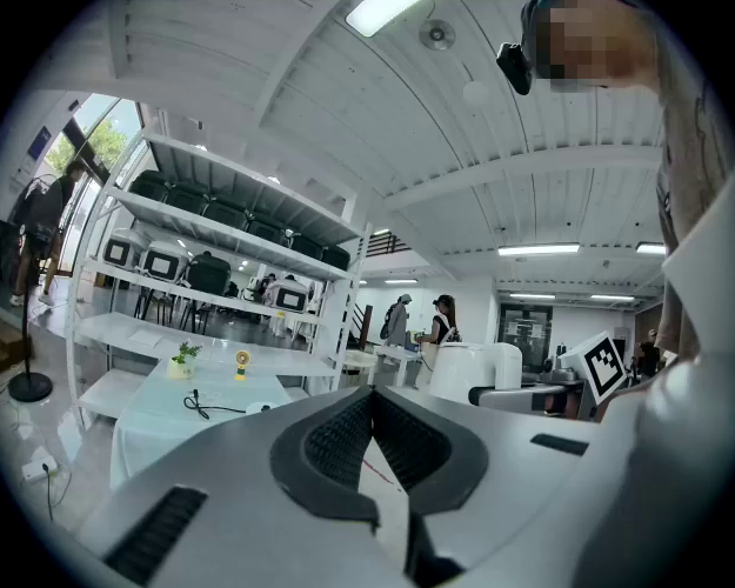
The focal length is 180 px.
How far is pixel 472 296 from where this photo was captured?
4.307 metres

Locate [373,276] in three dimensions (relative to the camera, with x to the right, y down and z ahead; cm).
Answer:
(19.0, -55.5, 571.6)

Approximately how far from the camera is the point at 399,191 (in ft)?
7.607

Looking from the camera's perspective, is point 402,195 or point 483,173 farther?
point 402,195

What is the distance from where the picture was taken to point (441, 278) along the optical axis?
495.8 cm

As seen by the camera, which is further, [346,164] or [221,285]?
[346,164]

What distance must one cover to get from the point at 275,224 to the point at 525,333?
7.088m

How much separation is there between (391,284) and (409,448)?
224.55 inches

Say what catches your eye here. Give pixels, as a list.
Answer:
- kettle (475, 374)

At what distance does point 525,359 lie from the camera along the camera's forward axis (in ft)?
14.680

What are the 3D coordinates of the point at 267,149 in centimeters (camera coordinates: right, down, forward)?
(-116.6, -168.7, 157.5)

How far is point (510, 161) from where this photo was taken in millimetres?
1242

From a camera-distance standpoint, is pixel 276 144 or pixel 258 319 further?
pixel 258 319

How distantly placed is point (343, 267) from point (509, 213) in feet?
8.301

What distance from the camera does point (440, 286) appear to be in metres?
4.932

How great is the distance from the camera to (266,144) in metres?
1.483

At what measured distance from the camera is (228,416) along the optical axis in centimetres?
44.9

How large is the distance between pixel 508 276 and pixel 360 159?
4647 millimetres
